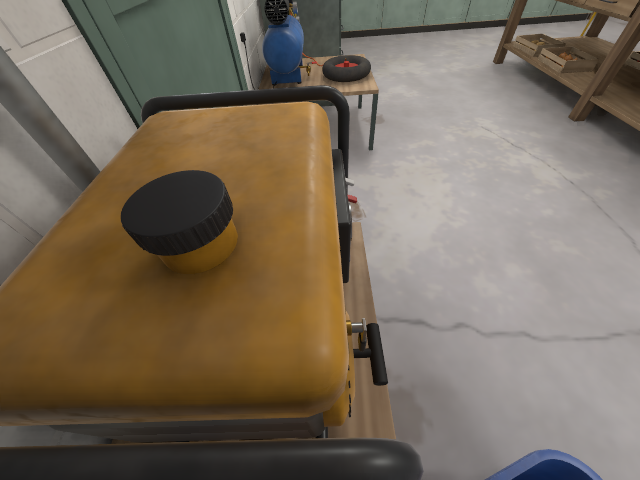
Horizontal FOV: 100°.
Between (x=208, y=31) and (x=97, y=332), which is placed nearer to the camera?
(x=97, y=332)

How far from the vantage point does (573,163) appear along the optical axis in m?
1.76

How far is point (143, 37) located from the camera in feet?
2.24

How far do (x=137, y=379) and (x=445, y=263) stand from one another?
1.34 meters

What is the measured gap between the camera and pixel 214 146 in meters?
0.37

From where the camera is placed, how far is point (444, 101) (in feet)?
8.07

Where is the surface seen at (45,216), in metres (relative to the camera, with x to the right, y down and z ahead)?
(-0.426, -0.036, 0.418)

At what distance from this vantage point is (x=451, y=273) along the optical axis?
4.158 feet

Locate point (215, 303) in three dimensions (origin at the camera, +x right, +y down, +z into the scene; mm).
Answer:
(-81, 49, 209)

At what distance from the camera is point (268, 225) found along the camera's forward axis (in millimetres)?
261

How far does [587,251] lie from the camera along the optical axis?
1304mm

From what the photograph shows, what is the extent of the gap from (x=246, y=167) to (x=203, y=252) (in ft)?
0.49

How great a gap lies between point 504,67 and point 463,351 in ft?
10.84

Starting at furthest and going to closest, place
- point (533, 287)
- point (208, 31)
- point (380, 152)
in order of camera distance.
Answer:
point (380, 152) > point (533, 287) > point (208, 31)

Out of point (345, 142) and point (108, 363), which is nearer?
point (108, 363)

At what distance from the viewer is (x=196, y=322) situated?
0.653ft

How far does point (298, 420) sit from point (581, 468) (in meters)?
0.75

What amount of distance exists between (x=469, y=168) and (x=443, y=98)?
1.12 metres

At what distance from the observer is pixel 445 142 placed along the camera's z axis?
2.01 metres

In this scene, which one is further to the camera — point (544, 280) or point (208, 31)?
point (544, 280)

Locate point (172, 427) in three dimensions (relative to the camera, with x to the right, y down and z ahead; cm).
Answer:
(-17.2, 21.8, 31.3)

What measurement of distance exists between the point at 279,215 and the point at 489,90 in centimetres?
315.0

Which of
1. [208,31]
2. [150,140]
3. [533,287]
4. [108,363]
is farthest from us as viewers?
[533,287]
